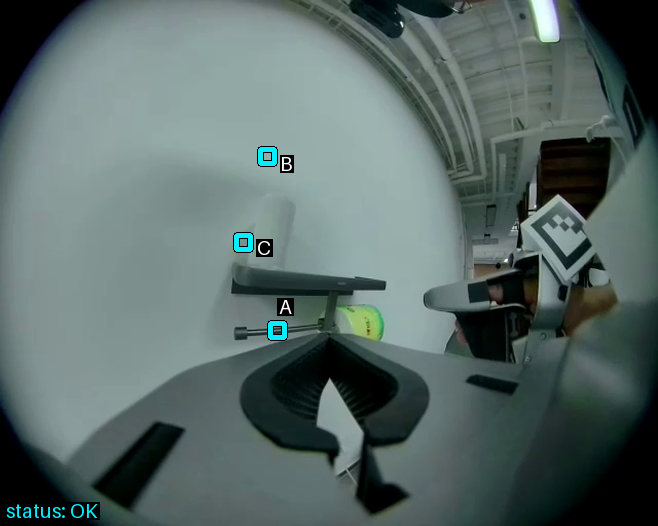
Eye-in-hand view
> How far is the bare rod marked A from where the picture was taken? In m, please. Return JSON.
{"estimate_m": 0.196}
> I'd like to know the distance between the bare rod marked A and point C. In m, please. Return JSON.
{"estimate_m": 0.146}
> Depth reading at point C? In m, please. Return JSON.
{"estimate_m": 0.233}
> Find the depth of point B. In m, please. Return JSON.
{"estimate_m": 0.247}
